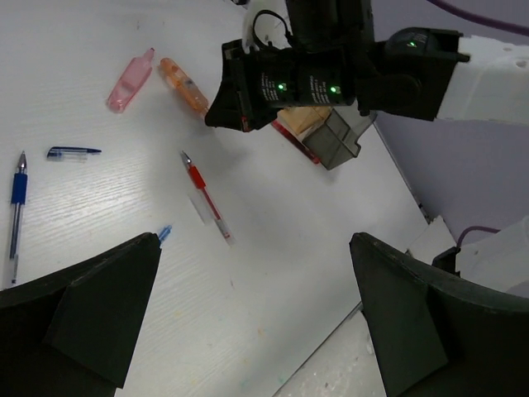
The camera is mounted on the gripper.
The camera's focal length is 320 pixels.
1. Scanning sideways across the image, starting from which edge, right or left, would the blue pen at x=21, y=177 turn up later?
right
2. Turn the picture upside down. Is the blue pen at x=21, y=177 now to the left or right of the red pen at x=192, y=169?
right
